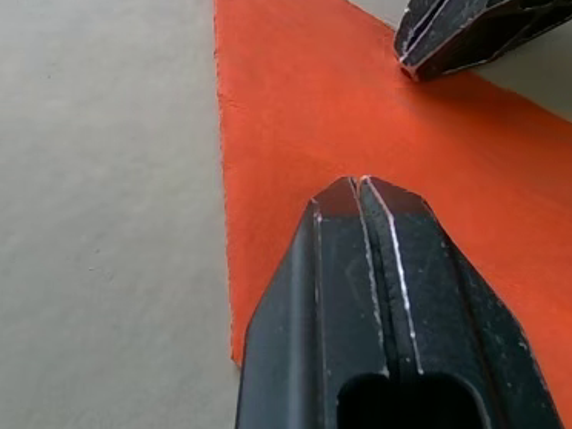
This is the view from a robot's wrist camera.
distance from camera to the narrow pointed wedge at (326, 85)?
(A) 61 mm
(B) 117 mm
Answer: B
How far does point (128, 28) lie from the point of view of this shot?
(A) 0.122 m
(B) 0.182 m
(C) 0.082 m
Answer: A
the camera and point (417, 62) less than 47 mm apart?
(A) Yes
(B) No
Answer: B
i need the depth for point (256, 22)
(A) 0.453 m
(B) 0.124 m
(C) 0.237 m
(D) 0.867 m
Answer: B
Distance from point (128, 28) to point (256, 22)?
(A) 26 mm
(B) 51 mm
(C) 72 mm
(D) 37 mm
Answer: A
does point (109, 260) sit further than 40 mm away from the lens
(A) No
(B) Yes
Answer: B
